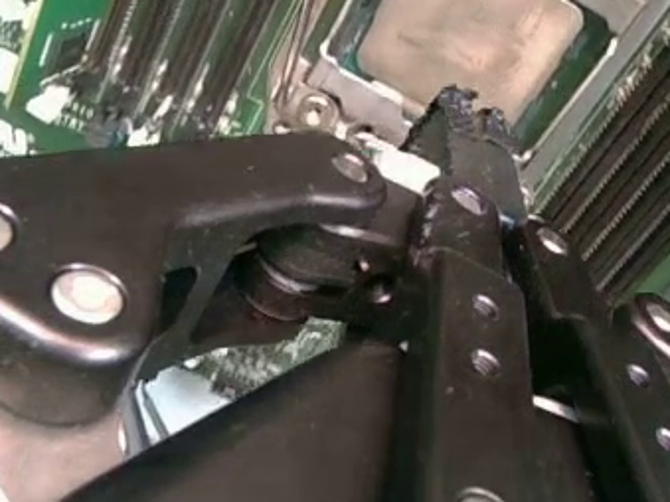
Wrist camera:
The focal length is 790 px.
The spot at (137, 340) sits 7.0 centimeters from the camera.
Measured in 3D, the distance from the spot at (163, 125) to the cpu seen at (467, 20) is 7.9 centimeters.
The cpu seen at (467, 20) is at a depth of 17.5 centimeters.
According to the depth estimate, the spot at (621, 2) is 16.8 centimeters from the camera.
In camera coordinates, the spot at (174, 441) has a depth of 6.8 centimeters.
